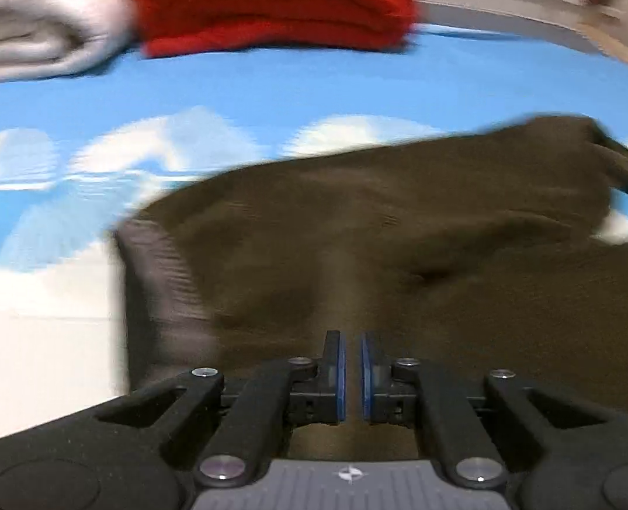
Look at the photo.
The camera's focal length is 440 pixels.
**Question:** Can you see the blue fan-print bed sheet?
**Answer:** yes

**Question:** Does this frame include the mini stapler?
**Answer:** no

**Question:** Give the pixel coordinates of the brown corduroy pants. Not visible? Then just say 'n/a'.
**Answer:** 482,242

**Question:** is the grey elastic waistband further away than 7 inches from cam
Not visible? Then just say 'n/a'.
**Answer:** yes

